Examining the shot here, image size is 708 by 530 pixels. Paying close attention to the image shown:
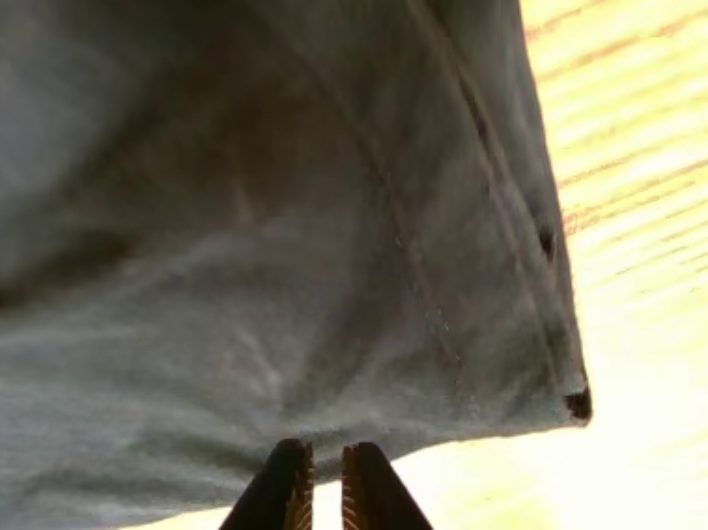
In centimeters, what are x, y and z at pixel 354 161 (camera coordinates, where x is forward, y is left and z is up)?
(11.4, 0.0, 2.0)

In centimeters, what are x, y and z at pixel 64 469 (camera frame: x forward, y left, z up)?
(16.0, 7.8, -5.5)

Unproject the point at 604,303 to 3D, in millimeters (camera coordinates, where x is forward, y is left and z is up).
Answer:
(147, -59, -9)

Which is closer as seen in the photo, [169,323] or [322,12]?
[322,12]

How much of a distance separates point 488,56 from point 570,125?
0.080ft

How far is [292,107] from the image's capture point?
0.106 metres

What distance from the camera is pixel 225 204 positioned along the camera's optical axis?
0.117m

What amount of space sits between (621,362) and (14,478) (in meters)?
0.165

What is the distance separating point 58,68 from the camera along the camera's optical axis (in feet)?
0.322

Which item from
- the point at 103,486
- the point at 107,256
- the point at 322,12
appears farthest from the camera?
the point at 103,486

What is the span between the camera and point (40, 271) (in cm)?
12.1

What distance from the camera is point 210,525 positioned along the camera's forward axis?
181 mm

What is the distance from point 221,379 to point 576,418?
0.320 feet

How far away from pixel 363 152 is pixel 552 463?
0.122 meters

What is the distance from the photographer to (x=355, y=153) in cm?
11.3

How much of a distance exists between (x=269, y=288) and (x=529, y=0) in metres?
0.075

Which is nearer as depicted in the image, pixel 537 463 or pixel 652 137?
pixel 652 137

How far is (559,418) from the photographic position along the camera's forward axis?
0.551ft

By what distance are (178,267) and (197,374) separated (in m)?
0.031

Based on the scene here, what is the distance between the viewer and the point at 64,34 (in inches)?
3.75

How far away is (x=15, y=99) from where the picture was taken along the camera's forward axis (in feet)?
0.330

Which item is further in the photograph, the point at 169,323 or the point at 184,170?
the point at 169,323

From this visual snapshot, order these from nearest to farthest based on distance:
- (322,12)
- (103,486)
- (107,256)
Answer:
(322,12)
(107,256)
(103,486)
